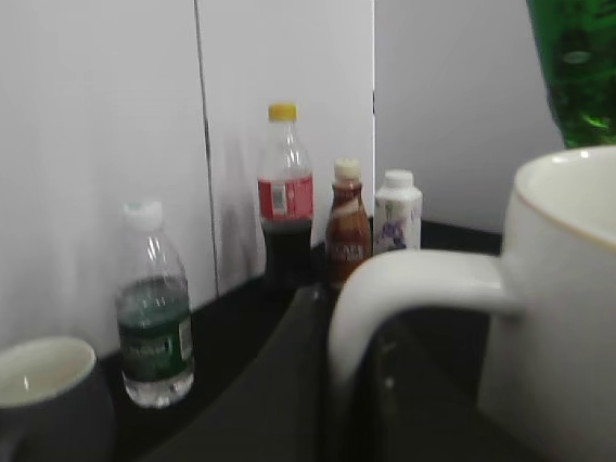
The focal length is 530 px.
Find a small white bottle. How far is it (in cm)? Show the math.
Pixel: (397, 214)
Edge pixels: (374, 211), (421, 213)
Span in pixels = √((421 − 374)² + (213 − 211)²) = 47 px
Real span ≈ 6.5 cm
Distance = focal length × real span ÷ span in pixels = 530 × 6.5 ÷ 47 = 73.3 cm
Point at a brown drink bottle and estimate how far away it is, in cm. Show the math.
Pixel: (347, 226)
Edge pixels: (328, 223), (369, 223)
Span in pixels = 369 − 328 = 41 px
Real span ≈ 5.0 cm
Distance = focal length × real span ÷ span in pixels = 530 × 5.0 ÷ 41 = 64.6 cm
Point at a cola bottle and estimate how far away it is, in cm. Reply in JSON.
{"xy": [285, 203], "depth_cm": 57.5}
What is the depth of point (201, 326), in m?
0.576
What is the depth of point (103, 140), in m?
0.498
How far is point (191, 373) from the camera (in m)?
0.478
